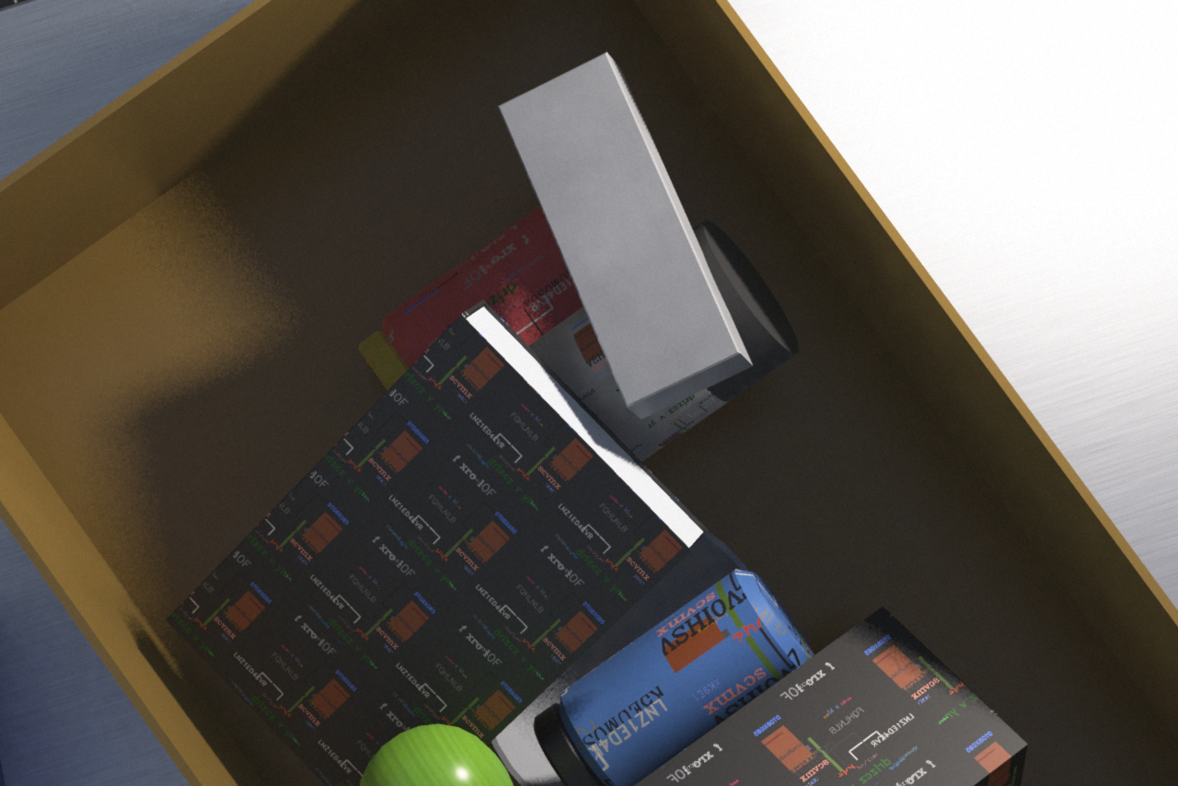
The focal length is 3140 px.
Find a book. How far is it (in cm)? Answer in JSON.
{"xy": [437, 558], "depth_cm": 144.3}
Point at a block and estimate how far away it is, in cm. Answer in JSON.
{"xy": [624, 236], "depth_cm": 142.6}
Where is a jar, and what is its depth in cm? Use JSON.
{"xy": [672, 685], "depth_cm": 147.9}
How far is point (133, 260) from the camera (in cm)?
162.6
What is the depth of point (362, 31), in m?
1.592
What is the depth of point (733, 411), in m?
1.620
